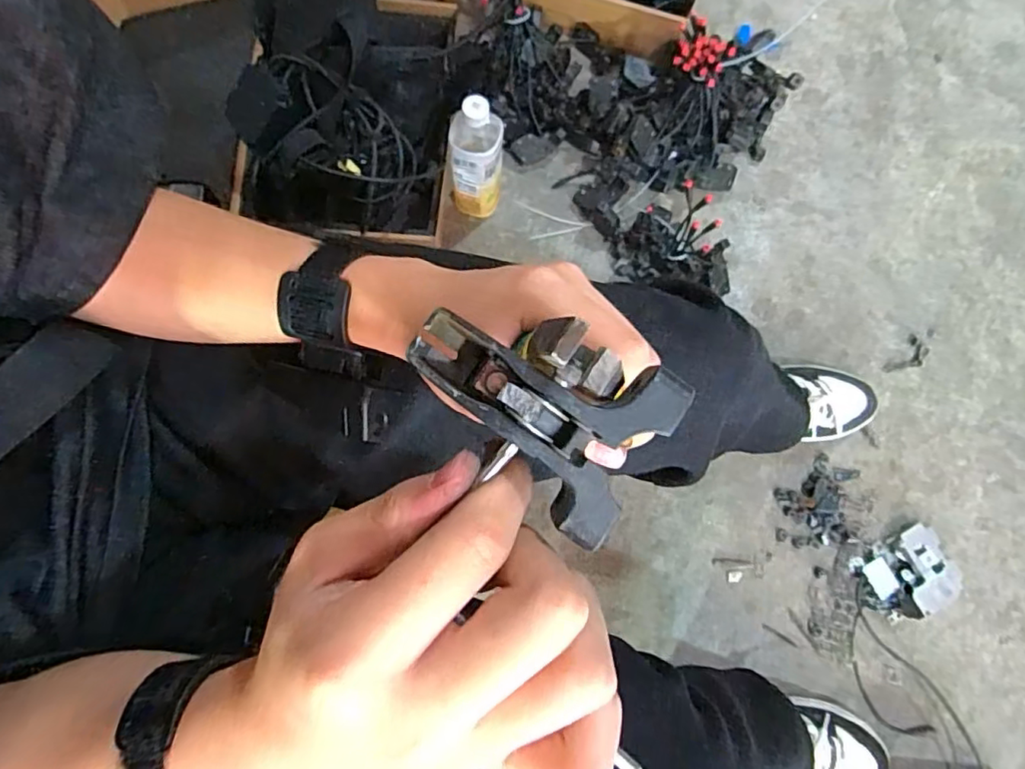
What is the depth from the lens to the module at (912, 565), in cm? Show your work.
Edges: (863, 605), (945, 555)
Physical size across the line of sight ≈ 12.4 cm
Size in the image = √((945 - 863)² + (605 - 555)²) = 96 px
Focal length ≈ 600 px
Depth = focal length × physical size / size in the image = 600 × 12.4 / 96 = 77.5 cm
